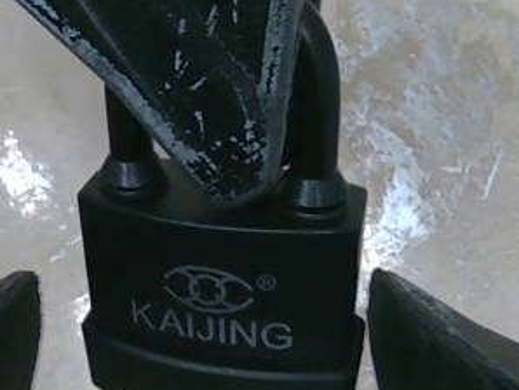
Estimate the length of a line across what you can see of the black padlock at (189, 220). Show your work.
Actual span ≈ 5.1 cm
Opposite edges: (80, 220), (363, 220)
Span in pixels = 363 - 80 = 283 px
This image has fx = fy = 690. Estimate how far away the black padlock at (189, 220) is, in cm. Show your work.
Distance from the camera = focal length · actual span / span in pixels = 690 · 5.1 / 283 = 12.4 cm
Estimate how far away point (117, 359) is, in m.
0.14
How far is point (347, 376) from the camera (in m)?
0.13
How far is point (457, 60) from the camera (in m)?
0.27
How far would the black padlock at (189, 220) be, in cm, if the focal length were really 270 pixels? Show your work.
Distance from the camera = focal length · actual span / span in pixels = 270 · 5.1 / 283 = 4.9 cm
